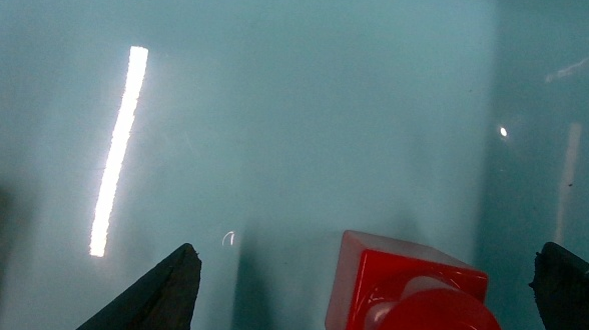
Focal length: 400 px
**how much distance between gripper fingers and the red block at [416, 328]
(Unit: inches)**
1.2

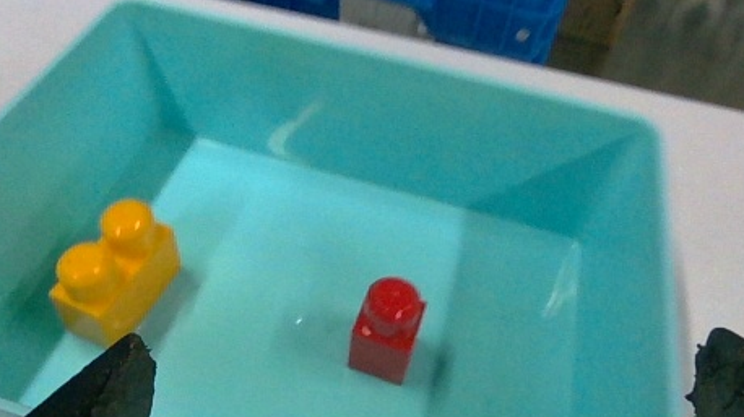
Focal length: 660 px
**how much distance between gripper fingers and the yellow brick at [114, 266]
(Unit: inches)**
9.5

